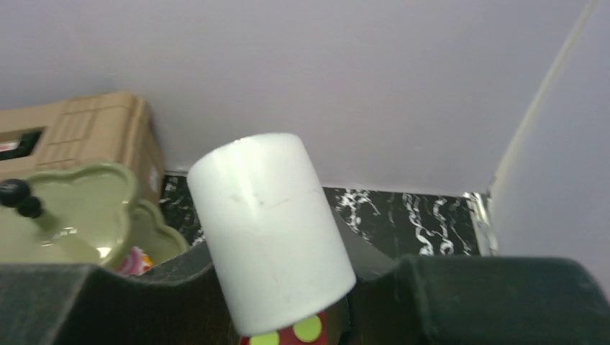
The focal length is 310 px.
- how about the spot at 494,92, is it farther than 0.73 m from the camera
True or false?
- false
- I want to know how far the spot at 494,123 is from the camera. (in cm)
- ~55.2 cm
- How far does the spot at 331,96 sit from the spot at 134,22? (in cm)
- ~36.8 cm
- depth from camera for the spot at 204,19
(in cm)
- ~51.8 cm
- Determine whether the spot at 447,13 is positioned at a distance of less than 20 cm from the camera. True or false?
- false
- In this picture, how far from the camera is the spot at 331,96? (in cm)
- ~57.4 cm
